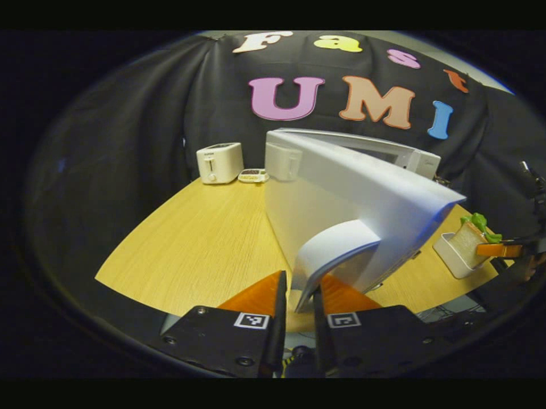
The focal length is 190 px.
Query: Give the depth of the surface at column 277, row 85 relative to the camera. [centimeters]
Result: ~58.2 centimeters
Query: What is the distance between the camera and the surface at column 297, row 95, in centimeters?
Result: ~59.4 centimeters
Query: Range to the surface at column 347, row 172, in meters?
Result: ~0.111 meters
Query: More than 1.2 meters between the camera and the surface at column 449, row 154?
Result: No
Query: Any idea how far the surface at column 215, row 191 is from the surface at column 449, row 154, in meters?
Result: ~1.103 meters
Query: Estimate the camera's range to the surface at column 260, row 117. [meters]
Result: ~0.679 meters
